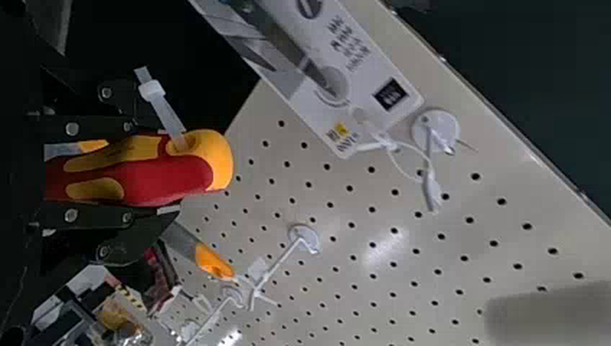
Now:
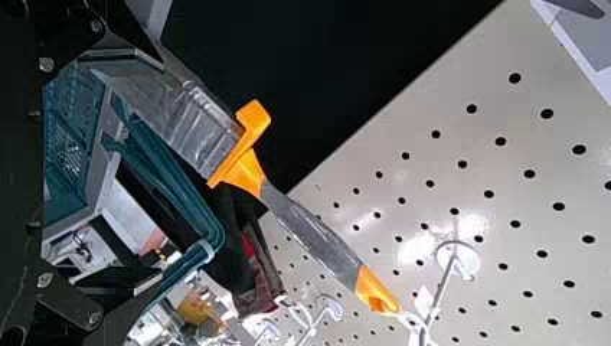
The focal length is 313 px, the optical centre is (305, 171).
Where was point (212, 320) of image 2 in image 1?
[130, 323]
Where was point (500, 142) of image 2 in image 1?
[304, 146]
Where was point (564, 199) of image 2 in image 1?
[350, 183]
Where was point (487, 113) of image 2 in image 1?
[291, 126]
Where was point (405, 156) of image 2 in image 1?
[252, 162]
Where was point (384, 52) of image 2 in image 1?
[227, 86]
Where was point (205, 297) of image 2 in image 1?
[126, 306]
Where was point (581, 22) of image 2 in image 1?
[270, 74]
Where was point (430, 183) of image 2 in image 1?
[273, 181]
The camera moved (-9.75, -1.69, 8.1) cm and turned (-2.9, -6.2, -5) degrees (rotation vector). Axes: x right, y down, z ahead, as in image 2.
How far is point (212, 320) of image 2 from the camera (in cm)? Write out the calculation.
Same point in image 1: (130, 323)
Lens distortion: small
Corrected for the turn = (130, 323) rotated by (2.9, 6.2, 5) degrees = (164, 283)
Parallax in x = 164 − 212 = -48 px
Pixels from centre = 164 − 305 = -141 px
Depth = (focal length × move right − pixels from centre × move ahead) ÷ parallax = (313 × (-9.75) − (-141) × 8.1) ÷ (-48) = (-3051.75 − (-1142.1)) ÷ (-48) = -1909.65 ÷ (-48) = 39.8 cm
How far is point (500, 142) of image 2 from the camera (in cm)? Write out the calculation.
Same point in image 1: (304, 146)
Lens distortion: small
Corrected for the turn = (304, 146) rotated by (2.9, 6.2, 5) degrees = (341, 131)
Parallax in x = 341 − 500 = -159 px
Pixels from centre = 341 − 305 = 36 px
Depth = (focal length × move right − pixels from centre × move ahead) ÷ parallax = (313 × (-9.75) − 36 × 8.1) ÷ (-159) = (-3051.75 − 291.6) ÷ (-159) = -3343.35 ÷ (-159) = 21.0 cm
